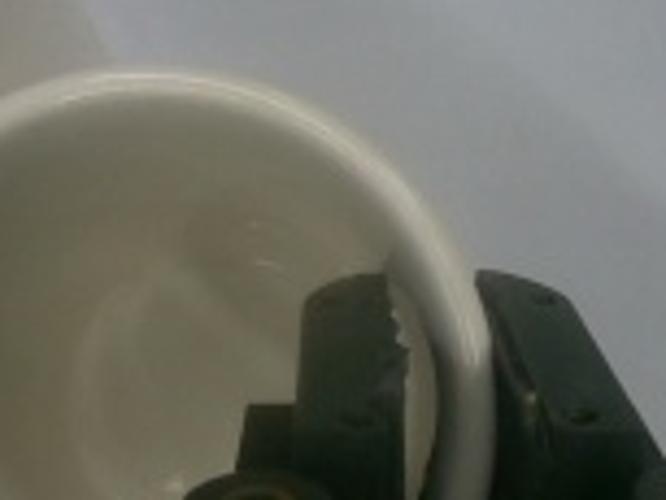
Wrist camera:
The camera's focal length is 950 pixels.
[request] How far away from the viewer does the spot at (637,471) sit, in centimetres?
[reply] The spot at (637,471) sits 7.4 centimetres from the camera.
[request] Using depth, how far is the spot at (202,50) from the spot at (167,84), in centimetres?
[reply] Between the spot at (202,50) and the spot at (167,84), the distance is 7.7 centimetres.
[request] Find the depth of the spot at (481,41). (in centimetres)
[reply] From the viewpoint of this photo, the spot at (481,41) is 16.1 centimetres away.
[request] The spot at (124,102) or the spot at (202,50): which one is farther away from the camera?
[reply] Of the pair the spot at (124,102) and the spot at (202,50), the one farther out is the spot at (202,50).
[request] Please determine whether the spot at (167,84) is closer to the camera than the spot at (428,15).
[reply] yep
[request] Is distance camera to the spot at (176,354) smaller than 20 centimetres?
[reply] yep
